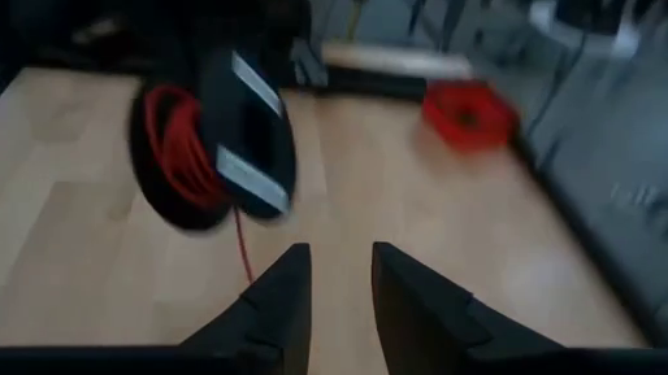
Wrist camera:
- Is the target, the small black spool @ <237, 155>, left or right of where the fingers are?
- I'd say left.
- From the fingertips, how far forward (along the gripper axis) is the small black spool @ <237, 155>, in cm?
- The small black spool @ <237, 155>: 5.3 cm.
